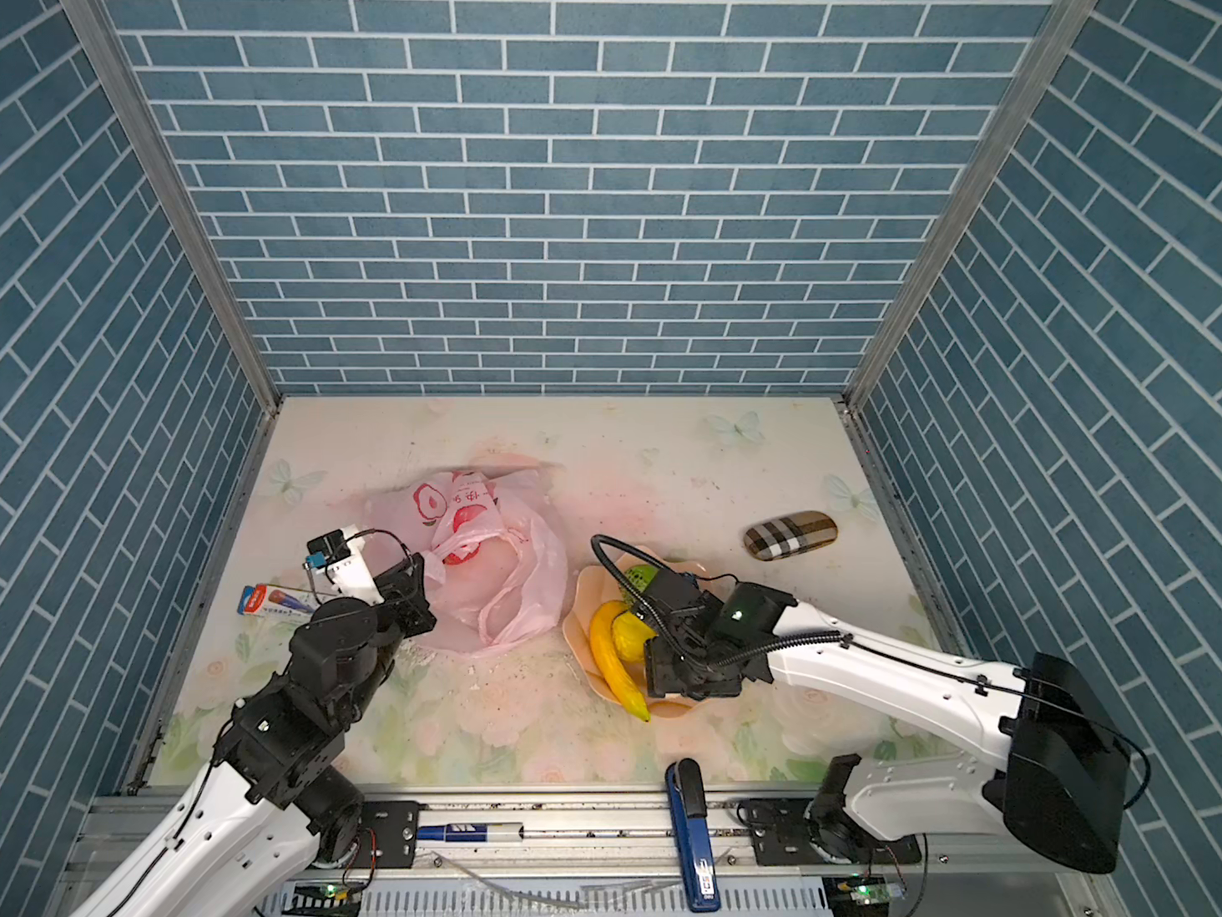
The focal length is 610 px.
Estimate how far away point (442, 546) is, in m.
0.860
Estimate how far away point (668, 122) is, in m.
0.860
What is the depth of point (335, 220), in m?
0.978
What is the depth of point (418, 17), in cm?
76.6
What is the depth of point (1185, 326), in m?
0.632
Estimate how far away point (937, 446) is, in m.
1.025
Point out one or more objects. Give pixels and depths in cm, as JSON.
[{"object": "blue stapler", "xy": [685, 776], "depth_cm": 76.4}, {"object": "pen refill box", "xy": [252, 598], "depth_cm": 94.2}]
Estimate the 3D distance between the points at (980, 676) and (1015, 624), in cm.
52.2
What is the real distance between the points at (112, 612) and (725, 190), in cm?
105.3
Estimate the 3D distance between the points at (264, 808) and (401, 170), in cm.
82.2
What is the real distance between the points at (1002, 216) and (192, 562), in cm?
134.4
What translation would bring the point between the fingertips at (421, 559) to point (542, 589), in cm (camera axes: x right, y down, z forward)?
14.7, 6.0, 10.6
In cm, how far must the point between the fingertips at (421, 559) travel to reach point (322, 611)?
20.4
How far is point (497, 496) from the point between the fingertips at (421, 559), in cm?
21.5
